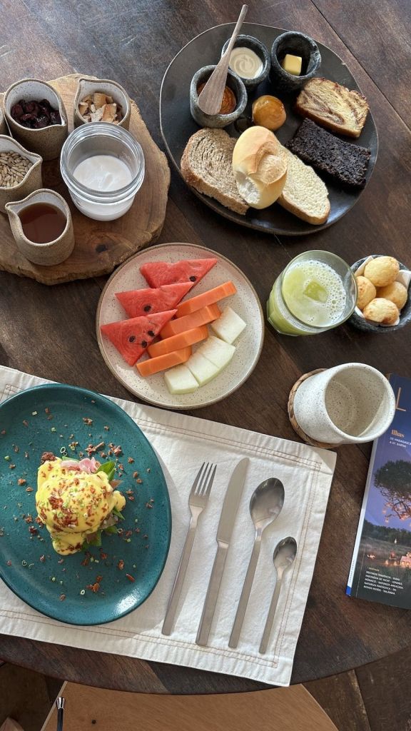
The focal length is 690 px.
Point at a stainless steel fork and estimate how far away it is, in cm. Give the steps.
Position in the image: (195, 512)
Edge pixels: (166, 633), (207, 462)
Apparent size = sqrt((207 - 166)^2 + (633 - 462)^2) = 176 px
Real size: about 19.8 cm
Depth = focal length * real size / apparent size = 690 * 19.8 / 176 = 77.6 cm
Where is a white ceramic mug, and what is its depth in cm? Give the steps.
Position in the image: (344, 404)
Edge pixels: (294, 411), (394, 398)
Apparent size = sqrt((394 - 294)^2 + (411 - 398)^2) = 101 px
Real size: about 11.4 cm
Depth = focal length * real size / apparent size = 690 * 11.4 / 101 = 77.9 cm
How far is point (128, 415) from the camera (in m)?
0.781
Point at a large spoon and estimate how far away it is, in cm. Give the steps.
Position in the image: (260, 520)
Edge pixels: (232, 645), (273, 477)
Apparent size = sqrt((273 - 232)^2 + (645 - 477)^2) = 173 px
Real size: about 19.7 cm
Depth = focal length * real size / apparent size = 690 * 19.7 / 173 = 78.6 cm
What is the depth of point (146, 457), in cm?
77.4
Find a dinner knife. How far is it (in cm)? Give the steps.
Position in the image: (222, 547)
Edge pixels: (200, 644), (246, 457)
Apparent size = sqrt((246 - 200)^2 + (644 - 457)^2) = 193 px
Real size: about 21.6 cm
Depth = focal length * real size / apparent size = 690 * 21.6 / 193 = 77.2 cm
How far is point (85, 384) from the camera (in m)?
0.798
